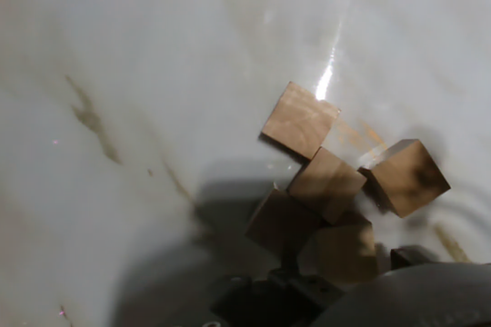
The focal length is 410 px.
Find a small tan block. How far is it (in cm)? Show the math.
Pixel: (298, 125)
Edge pixels: (275, 106), (326, 135)
Apparent span = √((326 - 275)² + (135 - 106)²) = 59 px
Real span ≈ 2.9 cm
Depth = focal length · real span / apparent span = 410 · 2.9 / 59 = 20.2 cm
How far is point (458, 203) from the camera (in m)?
0.238
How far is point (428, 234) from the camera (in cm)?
23.8
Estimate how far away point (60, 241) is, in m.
0.239
